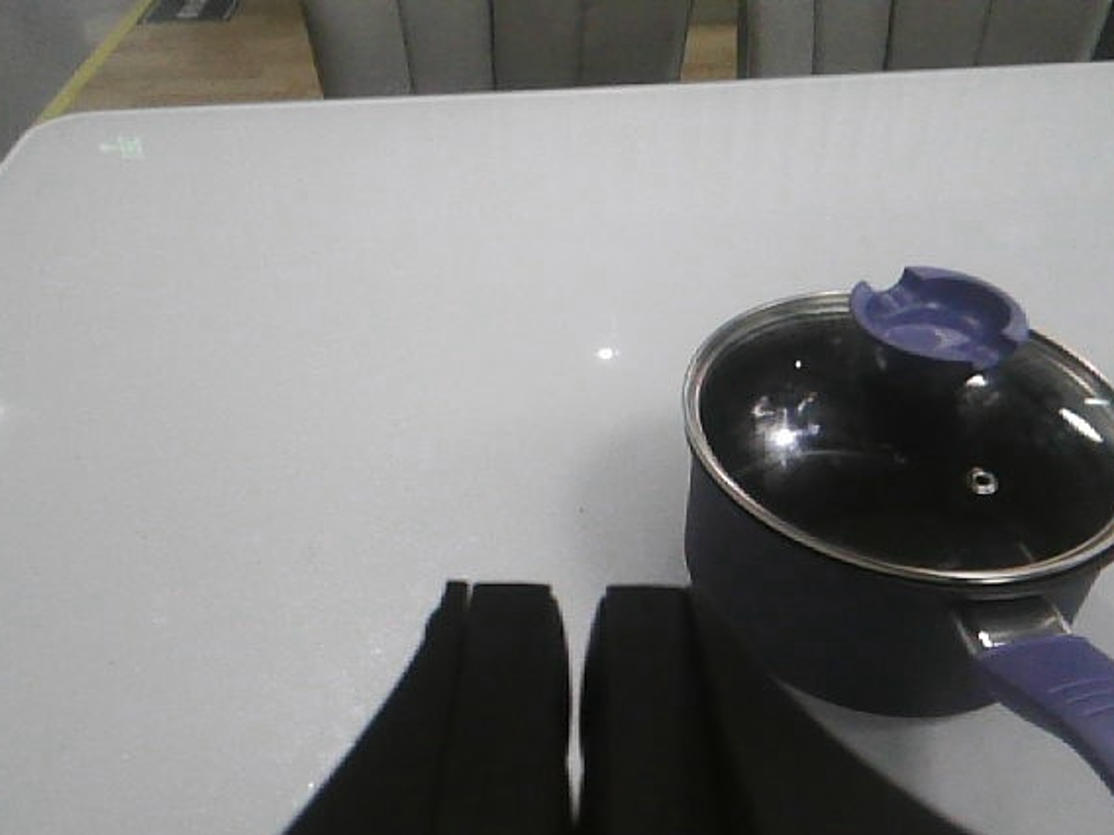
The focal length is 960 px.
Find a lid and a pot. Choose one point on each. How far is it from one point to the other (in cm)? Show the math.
Lid: pixel (899, 430), depth ~ 35.1 cm
Pot: pixel (942, 455), depth ~ 34.1 cm
Difference in the image plane ~ 1.5 cm
Depth difference = 35.1 - 34.1 = 1.0 cm
Distance = sqrt(difference in the image plane**2 + depth difference**2) = sqrt(1.5**2 + 1.0**2) = 1.8 cm
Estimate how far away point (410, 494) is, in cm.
46.9
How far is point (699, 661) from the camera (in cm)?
10.0
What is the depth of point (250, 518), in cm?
45.7
